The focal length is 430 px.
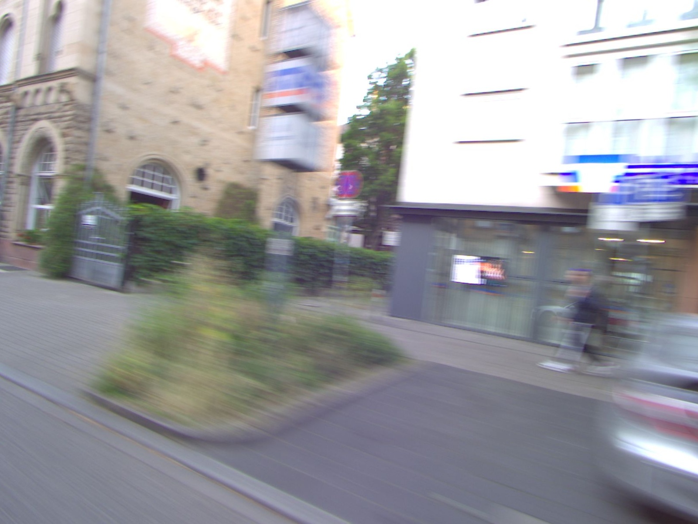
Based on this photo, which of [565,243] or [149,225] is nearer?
[565,243]

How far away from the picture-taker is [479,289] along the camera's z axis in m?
11.0

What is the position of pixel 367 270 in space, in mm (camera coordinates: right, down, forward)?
(874, 362, 19603)

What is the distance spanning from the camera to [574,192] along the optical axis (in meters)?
8.45

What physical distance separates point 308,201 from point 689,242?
14.7 metres

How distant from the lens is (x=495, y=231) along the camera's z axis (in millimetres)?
11051

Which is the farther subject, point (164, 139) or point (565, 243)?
point (164, 139)

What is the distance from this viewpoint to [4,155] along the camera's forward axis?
1438 centimetres

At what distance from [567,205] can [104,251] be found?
12.3 metres

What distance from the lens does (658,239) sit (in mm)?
8910

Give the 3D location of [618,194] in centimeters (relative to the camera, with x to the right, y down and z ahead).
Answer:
(426, -102, 656)

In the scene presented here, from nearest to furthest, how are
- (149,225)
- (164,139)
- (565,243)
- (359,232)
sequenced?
1. (565,243)
2. (149,225)
3. (164,139)
4. (359,232)

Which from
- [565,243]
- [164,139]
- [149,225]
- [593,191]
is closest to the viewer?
[593,191]

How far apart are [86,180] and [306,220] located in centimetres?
921

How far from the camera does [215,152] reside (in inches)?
633

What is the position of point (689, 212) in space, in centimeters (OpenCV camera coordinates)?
(608, -86, 734)

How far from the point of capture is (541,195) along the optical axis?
10.2 m

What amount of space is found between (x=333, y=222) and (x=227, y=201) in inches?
265

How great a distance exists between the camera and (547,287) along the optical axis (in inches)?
394

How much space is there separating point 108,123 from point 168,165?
2133mm

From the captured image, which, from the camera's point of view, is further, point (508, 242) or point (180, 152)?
point (180, 152)

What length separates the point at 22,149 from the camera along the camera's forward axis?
13.7m

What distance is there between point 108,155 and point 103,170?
0.47 meters
